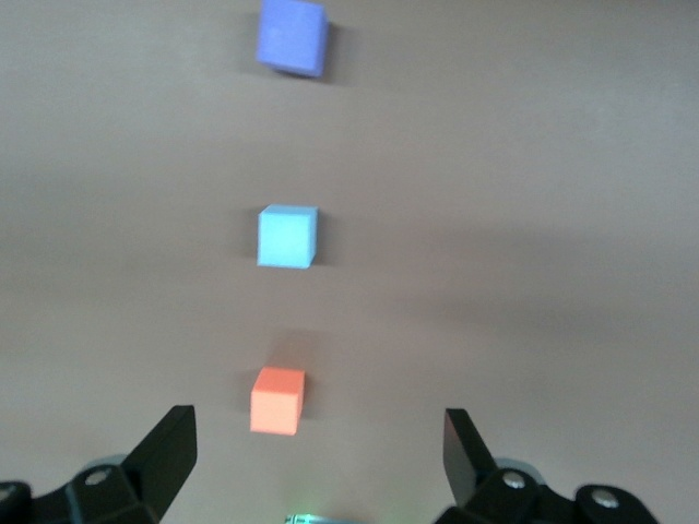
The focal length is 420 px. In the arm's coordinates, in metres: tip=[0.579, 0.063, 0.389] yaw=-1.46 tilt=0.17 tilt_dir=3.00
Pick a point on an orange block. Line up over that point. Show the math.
Orange block: pixel (277, 392)
Going straight down, the gripper lands at: (352, 225)
Error right in the image ≈ -0.100 m
Error up in the image ≈ -0.211 m
Image right, in the arm's axes = (cos(yaw), sin(yaw)) = (cos(-1.46), sin(-1.46)) = (0.111, -0.994)
Image up, in the arm's axes = (-sin(yaw), cos(yaw)) = (0.994, 0.111)
Move = error right × image right + error up × image up = -0.100 × (0.111, -0.994) + (-0.211) × (0.994, 0.111) = (-0.221, 0.076) m
Target = tip + move = (0.579, 0.063) + (-0.221, 0.076) = (0.358, 0.139) m
Length of the move = √((-0.221)² + 0.076²) = 0.234 m
Lined up already (within 0.02 m)? 0.234 ≥ 0.02, so no
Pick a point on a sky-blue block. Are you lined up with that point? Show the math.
Sky-blue block: pixel (287, 228)
Going straight down, the gripper lands at: (352, 225)
Error right in the image ≈ -0.071 m
Error up in the image ≈ 0.010 m
Image right, in the arm's axes = (cos(yaw), sin(yaw)) = (cos(-1.46), sin(-1.46)) = (0.111, -0.994)
Image up, in the arm's axes = (-sin(yaw), cos(yaw)) = (0.994, 0.111)
Move = error right × image right + error up × image up = -0.071 × (0.111, -0.994) + 0.010 × (0.994, 0.111) = (0.002, 0.072) m
Target = tip + move = (0.579, 0.063) + (0.002, 0.072) = (0.581, 0.135) m
Length of the move = √(0.002² + 0.072²) = 0.072 m
Lined up (within 0.02 m)? 0.072 ≥ 0.02, so no
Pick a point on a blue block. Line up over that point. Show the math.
Blue block: pixel (292, 38)
Going straight down, the gripper lands at: (352, 225)
Error right in the image ≈ -0.058 m
Error up in the image ≈ 0.206 m
Image right, in the arm's axes = (cos(yaw), sin(yaw)) = (cos(-1.46), sin(-1.46)) = (0.111, -0.994)
Image up, in the arm's axes = (-sin(yaw), cos(yaw)) = (0.994, 0.111)
Move = error right × image right + error up × image up = -0.058 × (0.111, -0.994) + 0.206 × (0.994, 0.111) = (0.198, 0.081) m
Target = tip + move = (0.579, 0.063) + (0.198, 0.081) = (0.777, 0.144) m
Length of the move = √(0.198² + 0.081²) = 0.214 m
Lined up already (within 0.02 m)? 0.214 ≥ 0.02, so no
